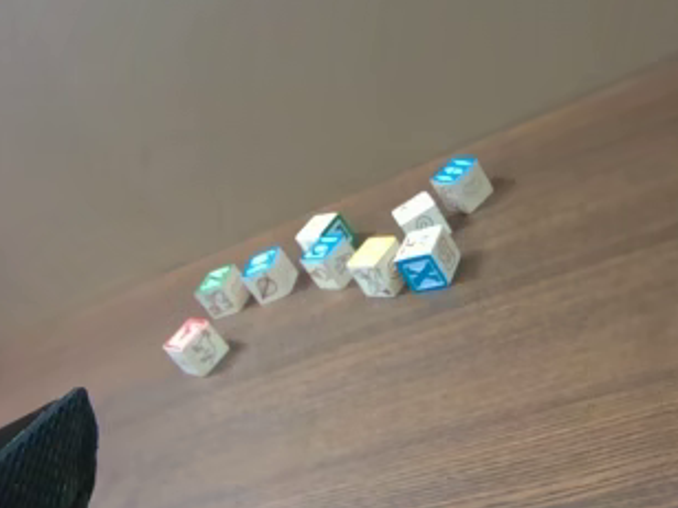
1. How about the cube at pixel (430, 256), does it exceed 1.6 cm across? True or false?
true
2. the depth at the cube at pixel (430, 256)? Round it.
18 in
